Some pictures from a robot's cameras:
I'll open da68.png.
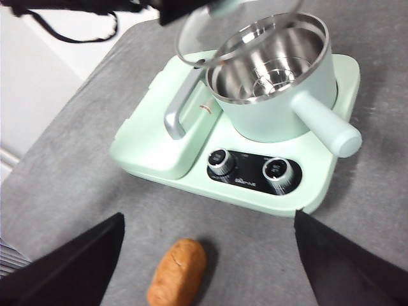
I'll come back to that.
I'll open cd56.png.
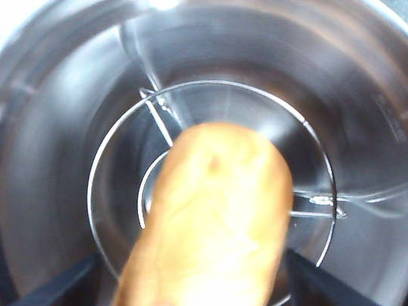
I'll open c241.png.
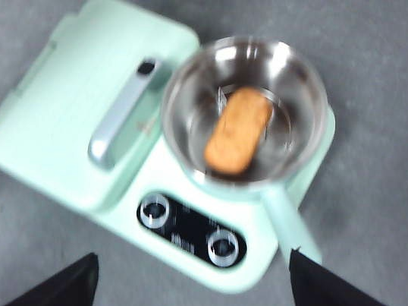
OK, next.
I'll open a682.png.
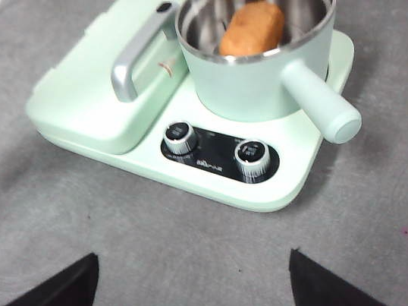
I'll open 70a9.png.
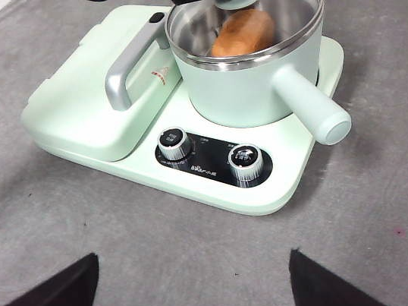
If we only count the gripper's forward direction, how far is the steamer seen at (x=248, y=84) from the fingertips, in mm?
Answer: 228 millimeters
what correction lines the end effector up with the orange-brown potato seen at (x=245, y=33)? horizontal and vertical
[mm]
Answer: Right by 50 millimeters / up by 86 millimeters
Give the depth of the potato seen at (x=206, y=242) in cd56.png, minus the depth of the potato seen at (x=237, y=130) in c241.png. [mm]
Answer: -217 millimeters
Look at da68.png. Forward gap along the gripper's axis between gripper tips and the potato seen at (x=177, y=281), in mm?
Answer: 159 millimeters
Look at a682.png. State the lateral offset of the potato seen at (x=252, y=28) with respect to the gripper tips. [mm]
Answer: Right by 55 millimeters
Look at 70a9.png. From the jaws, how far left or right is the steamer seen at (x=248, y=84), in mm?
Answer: Right by 51 millimeters
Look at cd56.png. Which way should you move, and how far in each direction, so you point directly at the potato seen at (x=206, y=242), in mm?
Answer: Right by 3 millimeters / up by 18 millimeters
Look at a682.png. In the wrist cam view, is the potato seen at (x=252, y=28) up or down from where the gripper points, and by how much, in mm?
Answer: Up by 89 millimeters
